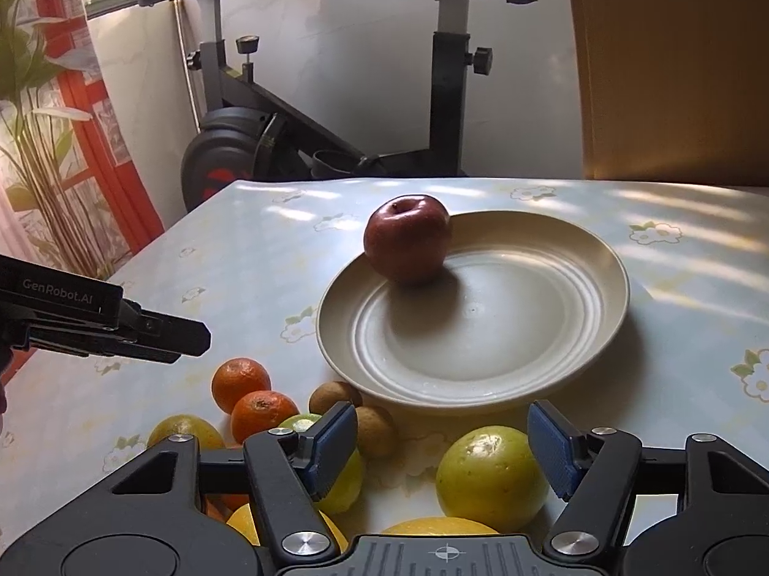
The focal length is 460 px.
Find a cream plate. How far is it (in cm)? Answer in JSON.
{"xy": [524, 327], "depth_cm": 28.0}
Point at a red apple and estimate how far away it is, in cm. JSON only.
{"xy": [407, 238], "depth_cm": 30.0}
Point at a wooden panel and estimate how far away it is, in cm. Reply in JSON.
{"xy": [701, 27], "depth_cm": 33.7}
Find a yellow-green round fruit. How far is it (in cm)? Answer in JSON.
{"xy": [491, 477], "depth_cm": 16.7}
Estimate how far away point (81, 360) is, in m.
0.349
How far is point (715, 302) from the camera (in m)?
0.268
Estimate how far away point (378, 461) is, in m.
0.226
